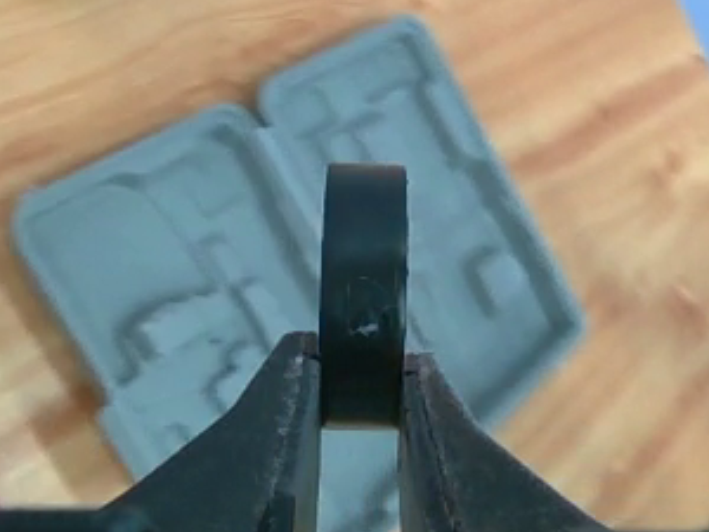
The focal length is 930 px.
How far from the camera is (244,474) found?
0.292 ft

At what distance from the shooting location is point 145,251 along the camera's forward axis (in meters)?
0.39

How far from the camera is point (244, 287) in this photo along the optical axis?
0.40 meters

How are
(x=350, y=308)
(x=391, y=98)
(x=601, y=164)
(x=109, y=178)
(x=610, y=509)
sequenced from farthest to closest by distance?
(x=601, y=164) → (x=610, y=509) → (x=391, y=98) → (x=109, y=178) → (x=350, y=308)

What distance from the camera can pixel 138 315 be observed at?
1.252 feet

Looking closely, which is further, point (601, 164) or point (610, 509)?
point (601, 164)

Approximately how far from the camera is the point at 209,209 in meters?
0.41

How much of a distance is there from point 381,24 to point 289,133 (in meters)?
0.08

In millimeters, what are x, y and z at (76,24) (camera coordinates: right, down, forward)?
(-121, -105, 401)

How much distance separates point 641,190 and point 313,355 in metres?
0.52

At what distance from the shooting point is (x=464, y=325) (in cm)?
48.4

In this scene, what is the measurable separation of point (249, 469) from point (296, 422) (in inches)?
0.60

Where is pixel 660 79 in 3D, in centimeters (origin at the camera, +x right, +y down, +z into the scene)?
(22.0, -13.4, 65.7)

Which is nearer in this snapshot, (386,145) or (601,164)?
(386,145)

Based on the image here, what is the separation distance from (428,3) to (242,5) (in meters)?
0.13

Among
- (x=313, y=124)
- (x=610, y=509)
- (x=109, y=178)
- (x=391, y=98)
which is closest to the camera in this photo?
(x=109, y=178)

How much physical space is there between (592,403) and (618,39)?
0.859ft

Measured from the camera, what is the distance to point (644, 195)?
0.61 m

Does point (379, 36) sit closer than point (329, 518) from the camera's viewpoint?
No

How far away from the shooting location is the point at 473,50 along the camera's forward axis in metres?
0.55

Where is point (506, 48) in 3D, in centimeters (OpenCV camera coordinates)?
(9.4, -13.4, 56.6)

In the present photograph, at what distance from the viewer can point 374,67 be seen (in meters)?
0.48

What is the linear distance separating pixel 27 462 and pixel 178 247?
10.7 cm
